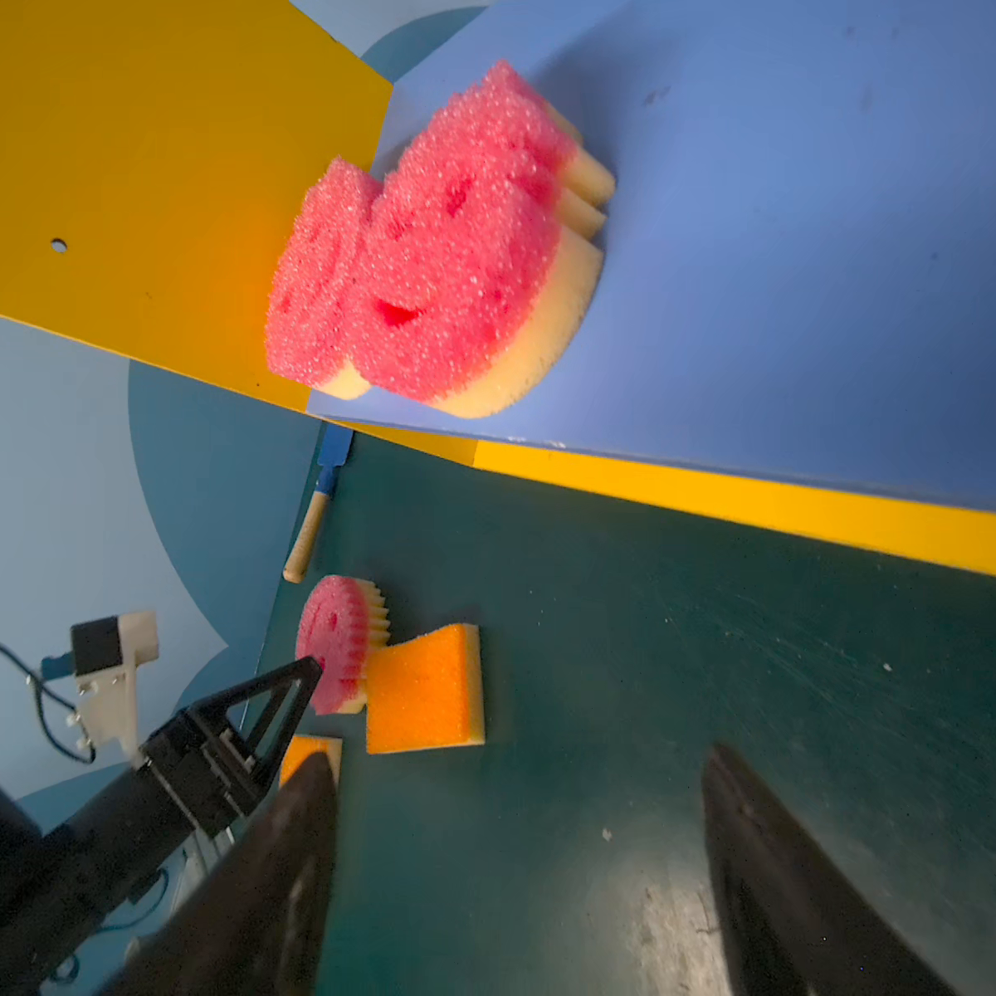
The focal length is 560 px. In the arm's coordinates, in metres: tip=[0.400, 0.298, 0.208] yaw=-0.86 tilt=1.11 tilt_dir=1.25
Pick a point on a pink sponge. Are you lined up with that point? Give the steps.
Pink sponge: pixel (305, 344)
Going straight down, the gripper lands at: (859, 741)
Offset right in the image ≈ -0.139 m
Offset up in the image ≈ 0.156 m
Image right, in the arm's axes = (cos(yaw), sin(yaw)) = (cos(-0.86), sin(-0.86)) = (0.652, -0.758)
Image up, in the arm's axes = (-sin(yaw), cos(yaw)) = (0.758, 0.652)
Move = offset right · image right + offset up · image up = -0.139 · (0.652, -0.758) + 0.156 · (0.758, 0.652) = (0.028, 0.207) m
Target = tip + move = (0.400, 0.298) + (0.028, 0.207) = (0.428, 0.505) m
Distance to move = √(0.028² + 0.207²) = 0.209 m
Lined up (within 0.02 m)? 0.209 ≥ 0.02, so no
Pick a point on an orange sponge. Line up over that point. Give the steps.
Orange sponge: pixel (427, 696)
Going straight down, the gripper lands at: (859, 741)
Offset right in the image ≈ -0.258 m
Offset up in the image ≈ 0.023 m
Image right, in the arm's axes = (cos(yaw), sin(yaw)) = (cos(-0.86), sin(-0.86)) = (0.652, -0.758)
Image up, in the arm's axes = (-sin(yaw), cos(yaw)) = (0.758, 0.652)
Move = offset right · image right + offset up · image up = -0.258 · (0.652, -0.758) + 0.023 · (0.758, 0.652) = (-0.151, 0.211) m
Target = tip + move = (0.400, 0.298) + (-0.151, 0.211) = (0.249, 0.509) m
Distance to move = √((-0.151)² + 0.211²) = 0.259 m
Lined up before moving (within 0.02 m)? 0.259 ≥ 0.02, so no
